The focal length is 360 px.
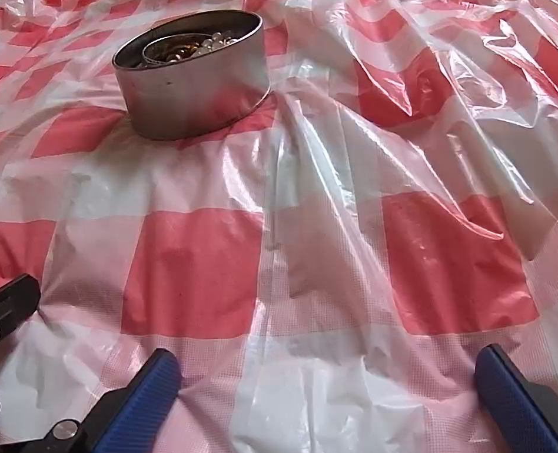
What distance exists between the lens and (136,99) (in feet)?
0.609

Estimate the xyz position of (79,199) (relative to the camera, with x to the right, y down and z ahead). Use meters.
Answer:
(-0.104, -0.015, 0.167)

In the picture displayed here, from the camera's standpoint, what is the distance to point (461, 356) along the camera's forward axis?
0.314 ft

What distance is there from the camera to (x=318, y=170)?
0.492 feet

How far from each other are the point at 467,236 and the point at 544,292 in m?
0.037

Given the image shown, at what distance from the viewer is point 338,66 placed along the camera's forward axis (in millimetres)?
203

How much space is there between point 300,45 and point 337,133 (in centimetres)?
12.4

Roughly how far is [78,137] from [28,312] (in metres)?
0.126

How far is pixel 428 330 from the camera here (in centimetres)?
10.3

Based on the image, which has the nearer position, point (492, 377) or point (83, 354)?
point (492, 377)

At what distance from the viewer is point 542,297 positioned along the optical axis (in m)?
0.102

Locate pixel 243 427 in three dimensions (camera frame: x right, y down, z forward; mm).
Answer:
(-11, 53, 85)

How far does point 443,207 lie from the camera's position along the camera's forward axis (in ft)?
0.416

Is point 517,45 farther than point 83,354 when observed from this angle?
Yes

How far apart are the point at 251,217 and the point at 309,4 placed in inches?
9.03

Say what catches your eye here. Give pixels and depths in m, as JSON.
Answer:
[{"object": "tin", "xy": [192, 85], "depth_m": 0.180}]

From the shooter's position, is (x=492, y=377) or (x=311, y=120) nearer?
(x=492, y=377)

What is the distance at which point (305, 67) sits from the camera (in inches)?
8.60
